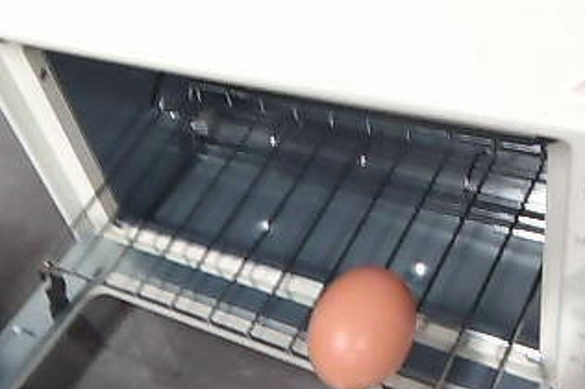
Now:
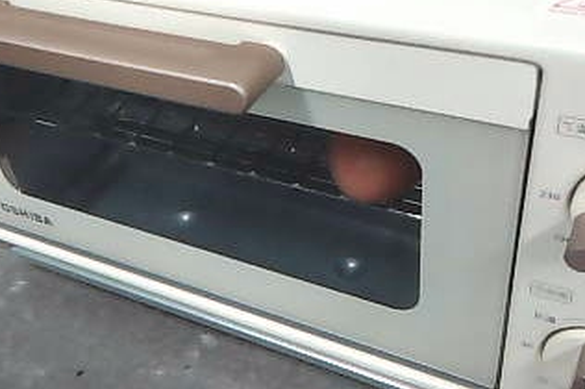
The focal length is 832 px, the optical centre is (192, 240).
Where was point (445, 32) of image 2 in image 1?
[481, 112]
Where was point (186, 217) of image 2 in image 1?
[265, 226]
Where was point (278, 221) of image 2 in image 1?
[350, 230]
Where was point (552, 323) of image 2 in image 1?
out of view
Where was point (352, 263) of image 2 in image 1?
[421, 269]
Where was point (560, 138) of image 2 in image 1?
out of view
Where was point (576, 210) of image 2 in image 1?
out of view
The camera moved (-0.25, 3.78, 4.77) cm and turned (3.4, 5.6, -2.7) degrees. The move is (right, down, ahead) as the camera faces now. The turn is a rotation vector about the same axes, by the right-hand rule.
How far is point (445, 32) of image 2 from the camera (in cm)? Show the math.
Match in image 1: (481, 112)
Lens distortion: small
Corrected for the turn = (481, 112) rotated by (-3.4, -5.6, 2.7) degrees = (395, 176)
Shift in y = 176 - 32 = 144 px
Pixels from centre = 176 - 240 = -64 px
Depth = (focal length * move down - pixels from centre * move ahead) / shift = (832 * 3.78 - (-64) * 4.77) / 144 = (3144.96 - (-305.28)) / 144 = 3450.24 / 144 = 24.0 cm
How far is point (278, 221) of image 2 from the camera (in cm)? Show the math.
Match in image 1: (350, 230)
Lens distortion: small
Corrected for the turn = (350, 230) rotated by (-3.4, -5.6, 2.7) degrees = (266, 285)
Shift in y = 285 - 221 = 64 px
Pixels from centre = 285 - 240 = 45 px
Depth = (focal length * move down - pixels from centre * move ahead) / shift = (832 * 3.78 - 45 * 4.77) / 64 = (3144.96 - 214.65) / 64 = 2930.31 / 64 = 45.8 cm
